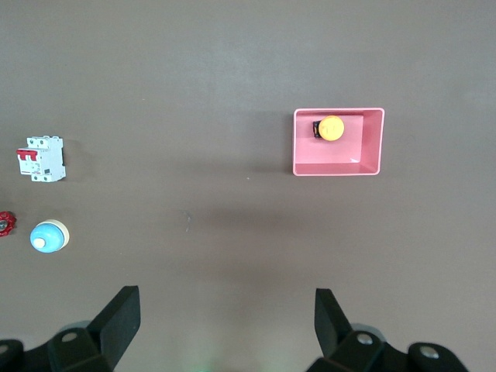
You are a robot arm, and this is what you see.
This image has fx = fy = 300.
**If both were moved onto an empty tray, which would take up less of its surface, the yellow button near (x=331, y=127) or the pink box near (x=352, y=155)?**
The yellow button

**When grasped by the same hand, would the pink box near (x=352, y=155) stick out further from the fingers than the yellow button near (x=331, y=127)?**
Yes

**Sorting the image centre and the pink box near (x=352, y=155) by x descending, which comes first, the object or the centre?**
The object

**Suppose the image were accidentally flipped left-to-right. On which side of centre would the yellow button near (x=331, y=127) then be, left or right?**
Left

